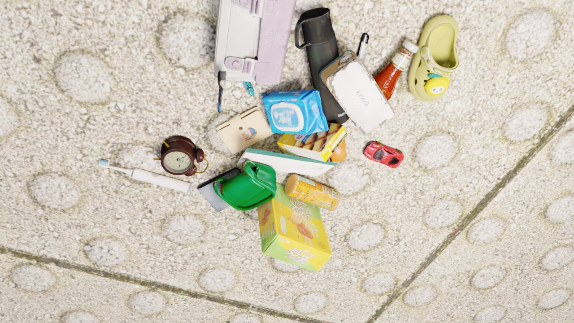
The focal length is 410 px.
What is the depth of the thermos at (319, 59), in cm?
86.5
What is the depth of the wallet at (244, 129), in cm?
95.7
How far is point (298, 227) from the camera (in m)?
0.98
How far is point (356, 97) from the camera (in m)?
0.82
